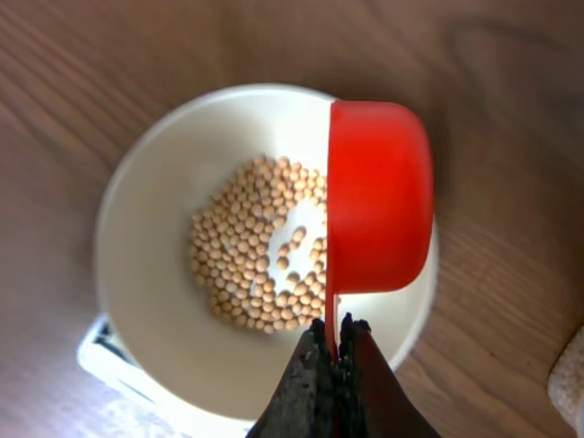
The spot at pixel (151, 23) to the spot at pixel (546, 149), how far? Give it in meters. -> 0.320
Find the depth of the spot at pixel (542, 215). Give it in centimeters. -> 29.3
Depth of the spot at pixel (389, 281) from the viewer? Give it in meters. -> 0.096
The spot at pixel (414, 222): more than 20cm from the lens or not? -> No
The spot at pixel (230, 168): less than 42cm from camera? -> Yes
